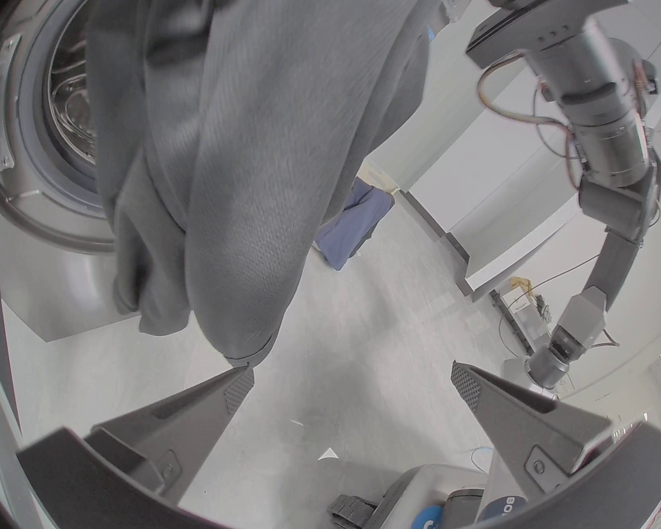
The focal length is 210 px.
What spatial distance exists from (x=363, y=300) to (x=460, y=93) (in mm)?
1677

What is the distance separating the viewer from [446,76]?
917 millimetres

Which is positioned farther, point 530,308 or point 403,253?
point 530,308

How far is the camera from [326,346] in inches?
24.64

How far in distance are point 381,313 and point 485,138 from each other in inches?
84.82

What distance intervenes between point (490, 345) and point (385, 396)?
1310 millimetres

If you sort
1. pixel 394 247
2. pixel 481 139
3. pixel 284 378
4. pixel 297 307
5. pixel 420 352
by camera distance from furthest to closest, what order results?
pixel 481 139
pixel 394 247
pixel 420 352
pixel 297 307
pixel 284 378

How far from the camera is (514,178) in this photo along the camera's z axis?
165.7cm

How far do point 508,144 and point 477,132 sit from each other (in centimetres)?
35.7

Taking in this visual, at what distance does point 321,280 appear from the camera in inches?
31.29

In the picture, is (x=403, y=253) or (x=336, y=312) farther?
(x=403, y=253)

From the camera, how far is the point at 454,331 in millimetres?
1139

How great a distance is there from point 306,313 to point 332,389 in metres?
0.244

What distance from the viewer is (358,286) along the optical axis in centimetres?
89.1

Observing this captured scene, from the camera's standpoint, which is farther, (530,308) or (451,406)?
(530,308)

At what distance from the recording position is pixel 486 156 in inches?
65.64

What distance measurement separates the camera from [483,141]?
1631mm

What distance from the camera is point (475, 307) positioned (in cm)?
161.5

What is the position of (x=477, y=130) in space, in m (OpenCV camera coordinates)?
(1.485, -1.390, 1.621)

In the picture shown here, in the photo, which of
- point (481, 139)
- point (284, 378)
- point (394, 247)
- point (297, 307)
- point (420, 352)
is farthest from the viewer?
point (481, 139)

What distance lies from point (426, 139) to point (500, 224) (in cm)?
136.5

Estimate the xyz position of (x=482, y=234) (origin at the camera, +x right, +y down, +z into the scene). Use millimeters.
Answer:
(1797, -363, 2117)

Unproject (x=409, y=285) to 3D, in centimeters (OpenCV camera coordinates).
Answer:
(45.7, 12.3, 115.9)
